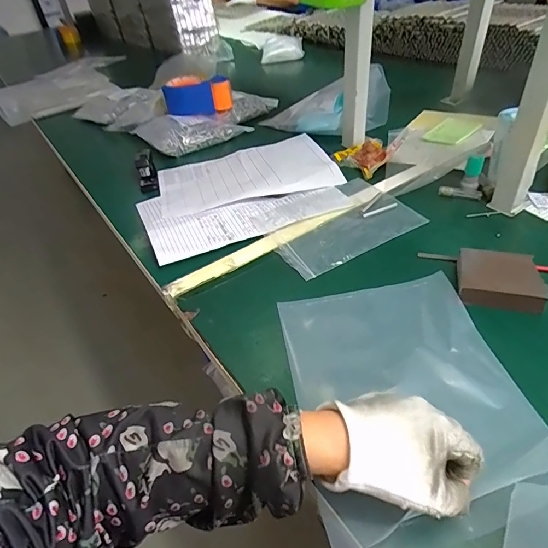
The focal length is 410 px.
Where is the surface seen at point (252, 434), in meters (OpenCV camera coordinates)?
(-0.013, 0.098, 0.250)

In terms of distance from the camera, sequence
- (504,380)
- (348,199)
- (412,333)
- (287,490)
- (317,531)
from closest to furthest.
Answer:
(287,490) → (504,380) → (412,333) → (348,199) → (317,531)

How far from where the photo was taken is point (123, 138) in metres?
0.983

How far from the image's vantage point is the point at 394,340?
0.419m

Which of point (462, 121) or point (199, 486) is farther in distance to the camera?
point (462, 121)

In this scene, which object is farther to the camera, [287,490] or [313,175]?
[313,175]

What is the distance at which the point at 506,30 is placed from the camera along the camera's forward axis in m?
0.999

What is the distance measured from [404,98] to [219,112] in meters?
0.686

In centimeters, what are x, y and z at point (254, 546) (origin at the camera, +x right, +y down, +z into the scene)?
(-4.6, 62.6, 94.0)

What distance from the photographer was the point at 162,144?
801 millimetres

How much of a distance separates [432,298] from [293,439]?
0.265 m

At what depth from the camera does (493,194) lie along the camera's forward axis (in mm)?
577

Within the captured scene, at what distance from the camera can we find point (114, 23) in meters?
1.926

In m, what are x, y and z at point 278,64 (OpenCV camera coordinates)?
(0.015, -0.689, 1.342)

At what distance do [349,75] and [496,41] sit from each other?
0.599 meters

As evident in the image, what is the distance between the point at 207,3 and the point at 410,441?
1773 mm

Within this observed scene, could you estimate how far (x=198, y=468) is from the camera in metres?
0.254

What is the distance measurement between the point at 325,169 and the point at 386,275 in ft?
0.858

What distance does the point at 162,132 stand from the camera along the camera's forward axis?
0.827m

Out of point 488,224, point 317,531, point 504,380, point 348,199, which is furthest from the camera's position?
point 317,531

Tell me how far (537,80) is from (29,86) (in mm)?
1558

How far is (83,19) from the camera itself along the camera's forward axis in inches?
83.20

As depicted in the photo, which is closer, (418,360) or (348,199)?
(418,360)
